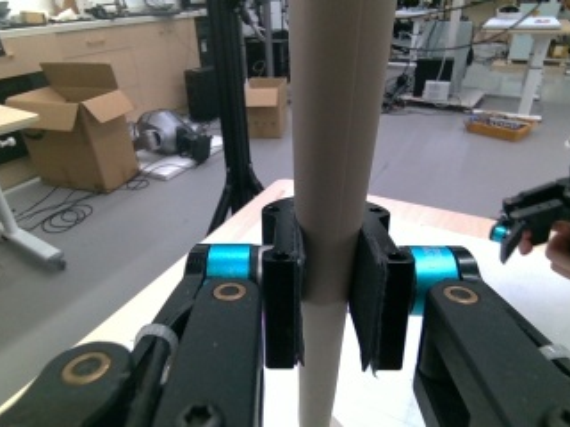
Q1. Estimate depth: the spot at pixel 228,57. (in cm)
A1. 133.9

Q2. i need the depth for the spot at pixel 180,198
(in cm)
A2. 206.4

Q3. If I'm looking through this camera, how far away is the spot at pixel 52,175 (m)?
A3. 2.209

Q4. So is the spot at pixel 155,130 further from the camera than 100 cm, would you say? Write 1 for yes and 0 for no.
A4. 1

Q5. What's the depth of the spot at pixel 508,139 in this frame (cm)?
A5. 266.8

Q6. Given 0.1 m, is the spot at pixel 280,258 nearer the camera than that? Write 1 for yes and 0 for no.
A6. 1

